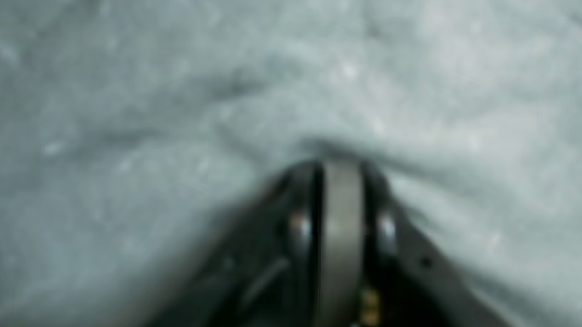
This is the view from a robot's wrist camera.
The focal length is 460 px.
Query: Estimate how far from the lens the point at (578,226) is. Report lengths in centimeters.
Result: 12.9
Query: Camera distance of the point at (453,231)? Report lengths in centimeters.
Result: 12.3
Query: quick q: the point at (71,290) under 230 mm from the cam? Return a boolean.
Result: True
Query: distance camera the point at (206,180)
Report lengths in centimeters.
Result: 11.8
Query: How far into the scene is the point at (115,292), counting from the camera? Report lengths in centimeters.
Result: 11.2
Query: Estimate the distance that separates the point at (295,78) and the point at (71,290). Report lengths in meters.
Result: 0.074
